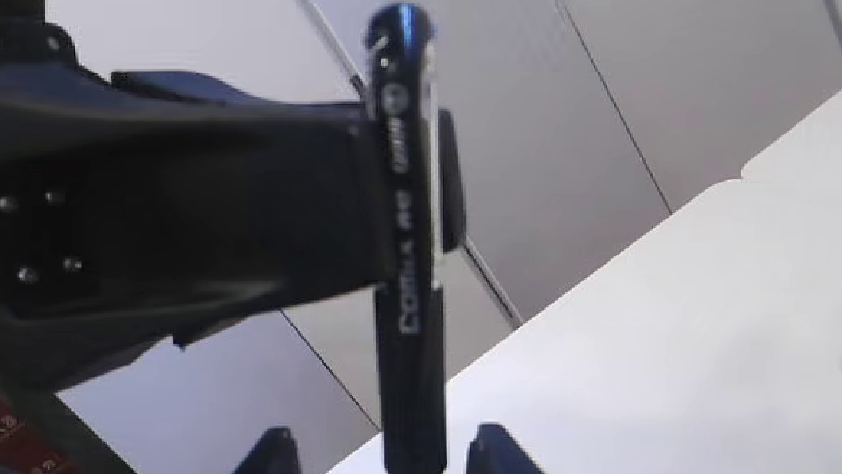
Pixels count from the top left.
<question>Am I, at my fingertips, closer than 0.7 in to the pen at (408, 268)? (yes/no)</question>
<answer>No</answer>
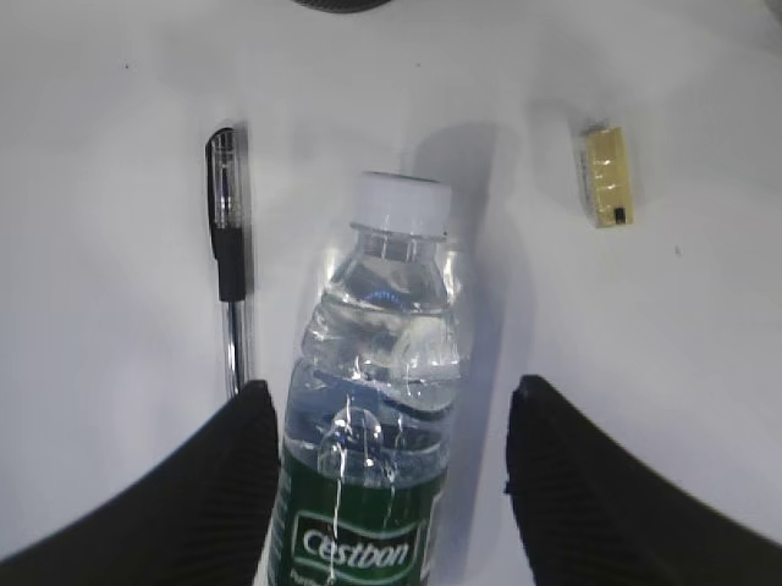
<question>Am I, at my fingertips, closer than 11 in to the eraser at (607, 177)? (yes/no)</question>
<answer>Yes</answer>
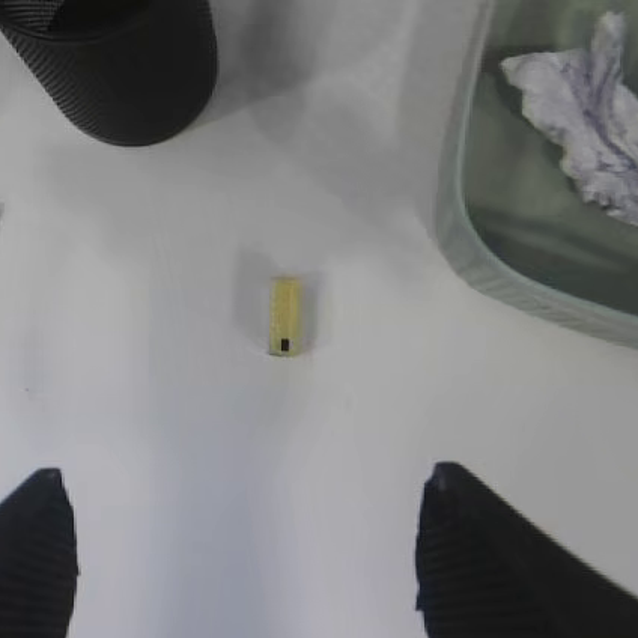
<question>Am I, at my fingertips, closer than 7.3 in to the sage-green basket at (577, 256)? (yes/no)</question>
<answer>No</answer>
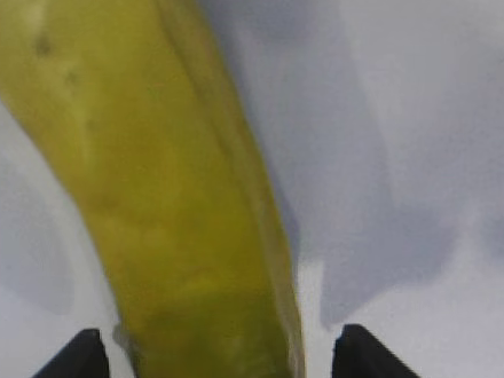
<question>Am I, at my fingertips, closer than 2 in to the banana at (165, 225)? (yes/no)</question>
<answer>Yes</answer>
